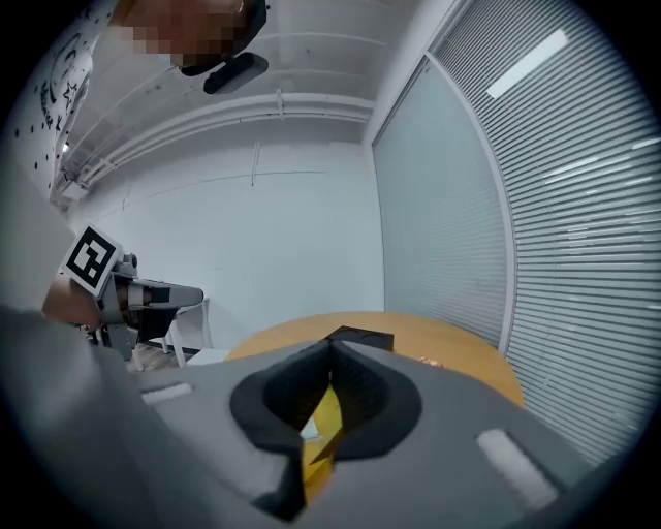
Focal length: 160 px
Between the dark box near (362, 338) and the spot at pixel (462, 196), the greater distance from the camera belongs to the spot at pixel (462, 196).
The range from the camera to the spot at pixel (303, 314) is 1.6 m.
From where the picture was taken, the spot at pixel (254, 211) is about 1.6 m away.
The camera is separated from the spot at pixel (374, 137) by 1.4 m.
